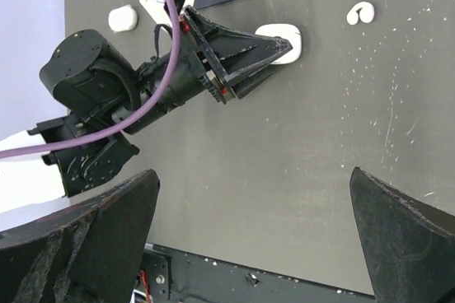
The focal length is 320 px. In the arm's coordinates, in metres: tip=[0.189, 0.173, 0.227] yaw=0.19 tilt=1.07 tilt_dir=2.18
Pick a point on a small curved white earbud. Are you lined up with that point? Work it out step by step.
Small curved white earbud: pixel (363, 11)
Where the gripper would land if it went straight down: (385, 163)
Error right in the image ≈ -0.013 m
Error up in the image ≈ 0.154 m
Image right, in the arm's axes = (cos(yaw), sin(yaw)) = (cos(0.19), sin(0.19)) = (0.982, 0.189)
Image up, in the arm's axes = (-sin(yaw), cos(yaw)) = (-0.189, 0.982)
Move = error right × image right + error up × image up = -0.013 × (0.982, 0.189) + 0.154 × (-0.189, 0.982) = (-0.042, 0.149) m
Goal = tip + move = (0.189, 0.173) + (-0.042, 0.149) = (0.147, 0.322) m
Distance to move = √((-0.042)² + 0.149²) = 0.155 m
Lined up (within 0.02 m)? 0.155 ≥ 0.02, so no
